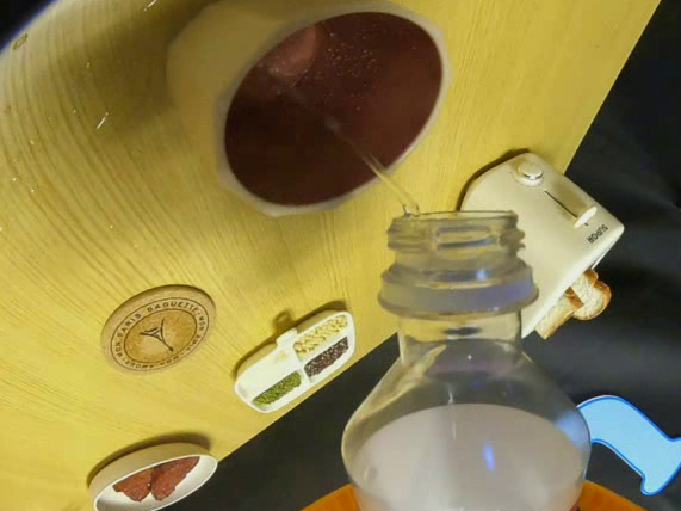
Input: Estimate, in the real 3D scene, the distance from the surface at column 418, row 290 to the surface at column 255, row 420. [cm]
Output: around 53.7 centimetres
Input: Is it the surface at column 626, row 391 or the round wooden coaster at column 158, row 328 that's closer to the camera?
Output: the round wooden coaster at column 158, row 328
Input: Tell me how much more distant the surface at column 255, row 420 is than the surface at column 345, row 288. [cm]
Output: around 7.5 centimetres
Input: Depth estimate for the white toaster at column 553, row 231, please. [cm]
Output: around 34.2 centimetres
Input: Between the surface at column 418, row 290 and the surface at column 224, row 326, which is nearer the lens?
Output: the surface at column 418, row 290
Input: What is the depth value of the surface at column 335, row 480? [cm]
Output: around 57.8 centimetres
